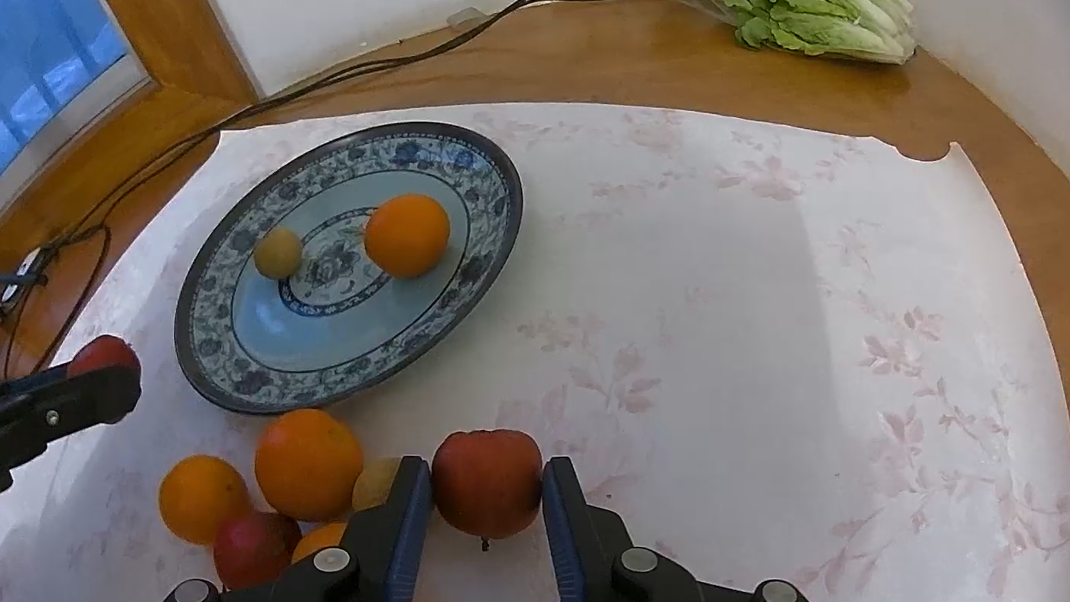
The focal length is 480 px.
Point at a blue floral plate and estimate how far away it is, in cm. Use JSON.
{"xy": [260, 345], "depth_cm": 19.1}
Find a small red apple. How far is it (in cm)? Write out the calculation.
Location: (486, 473)
Edges: (486, 430), (486, 541)
Apparent size = 541 - 430 = 111 px
Real size: about 2.9 cm
Depth = focal length * real size / apparent size = 480 * 2.9 / 111 = 12.5 cm
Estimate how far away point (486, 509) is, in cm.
11.4
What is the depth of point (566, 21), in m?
0.361
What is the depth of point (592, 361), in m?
0.159
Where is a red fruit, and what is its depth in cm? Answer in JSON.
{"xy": [252, 550], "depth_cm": 11.8}
